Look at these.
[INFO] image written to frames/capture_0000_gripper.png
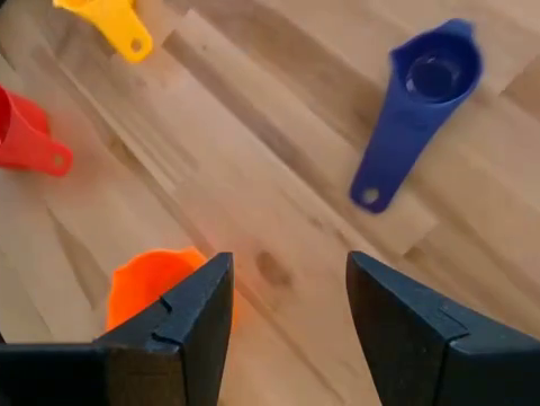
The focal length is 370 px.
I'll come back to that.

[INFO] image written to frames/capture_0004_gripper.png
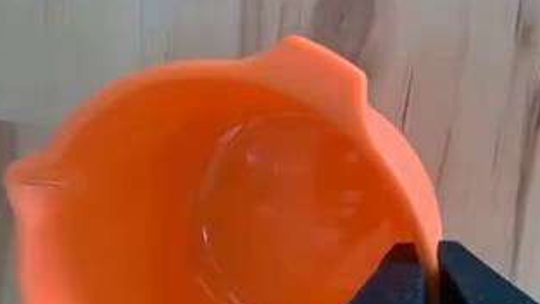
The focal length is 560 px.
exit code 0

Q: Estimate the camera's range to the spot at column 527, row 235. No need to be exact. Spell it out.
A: one hundred forty-seven millimetres
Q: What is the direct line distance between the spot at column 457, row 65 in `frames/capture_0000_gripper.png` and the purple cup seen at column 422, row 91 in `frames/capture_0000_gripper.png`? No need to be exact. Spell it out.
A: twenty-six millimetres
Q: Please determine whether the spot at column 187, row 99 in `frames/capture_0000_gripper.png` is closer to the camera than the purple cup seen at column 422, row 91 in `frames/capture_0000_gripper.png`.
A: no
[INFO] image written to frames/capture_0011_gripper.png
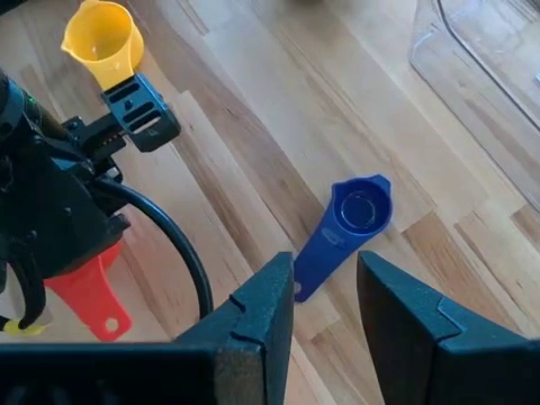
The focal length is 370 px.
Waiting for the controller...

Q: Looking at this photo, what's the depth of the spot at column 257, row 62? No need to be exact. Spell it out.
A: three hundred ninety-three millimetres
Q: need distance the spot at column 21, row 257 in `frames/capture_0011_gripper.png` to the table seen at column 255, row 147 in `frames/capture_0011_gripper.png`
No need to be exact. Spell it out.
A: two hundred twenty-six millimetres
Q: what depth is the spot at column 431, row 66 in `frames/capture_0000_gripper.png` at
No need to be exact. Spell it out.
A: two hundred fifty-four millimetres
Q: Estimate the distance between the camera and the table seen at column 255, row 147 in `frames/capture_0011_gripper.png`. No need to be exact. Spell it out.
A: three hundred seventy millimetres
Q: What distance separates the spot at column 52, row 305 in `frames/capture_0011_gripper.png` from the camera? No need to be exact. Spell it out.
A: three hundred fifty-nine millimetres
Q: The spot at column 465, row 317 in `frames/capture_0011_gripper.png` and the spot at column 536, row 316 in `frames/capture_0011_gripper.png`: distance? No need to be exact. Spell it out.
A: three hundred fifteen millimetres
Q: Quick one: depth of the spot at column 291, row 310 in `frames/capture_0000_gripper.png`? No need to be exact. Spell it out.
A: two hundred seventy millimetres
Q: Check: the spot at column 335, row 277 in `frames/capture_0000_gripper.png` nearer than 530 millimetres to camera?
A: yes
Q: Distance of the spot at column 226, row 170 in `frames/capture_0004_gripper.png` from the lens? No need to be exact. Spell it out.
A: one hundred forty-six millimetres
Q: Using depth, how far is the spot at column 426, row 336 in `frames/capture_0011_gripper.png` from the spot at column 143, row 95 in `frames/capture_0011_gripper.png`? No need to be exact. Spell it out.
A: two hundred forty-three millimetres
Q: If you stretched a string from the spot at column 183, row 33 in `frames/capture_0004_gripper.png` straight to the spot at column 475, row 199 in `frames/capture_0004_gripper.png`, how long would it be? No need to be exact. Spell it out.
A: ninety-seven millimetres
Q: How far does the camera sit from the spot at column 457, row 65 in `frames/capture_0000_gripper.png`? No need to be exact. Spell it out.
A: two hundred forty-five millimetres
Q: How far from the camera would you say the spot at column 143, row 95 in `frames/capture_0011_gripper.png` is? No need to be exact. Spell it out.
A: two hundred fifty-four millimetres
